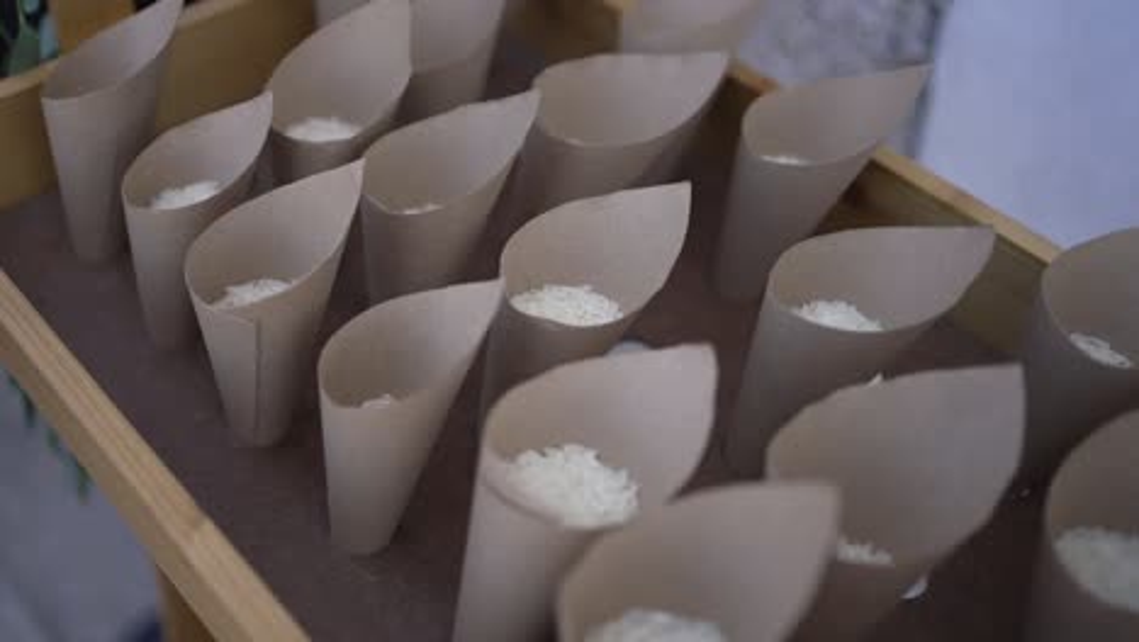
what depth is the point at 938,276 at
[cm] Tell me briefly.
77.4 centimetres from the camera.
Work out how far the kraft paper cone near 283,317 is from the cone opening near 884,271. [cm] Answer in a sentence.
That's roughly 26.4 centimetres.
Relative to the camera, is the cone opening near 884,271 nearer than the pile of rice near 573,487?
no
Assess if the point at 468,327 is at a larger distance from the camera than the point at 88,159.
no
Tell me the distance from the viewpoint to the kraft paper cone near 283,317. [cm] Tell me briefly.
Looks like 74.0 centimetres.
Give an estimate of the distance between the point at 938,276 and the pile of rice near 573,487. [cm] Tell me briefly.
20.4 centimetres or so.
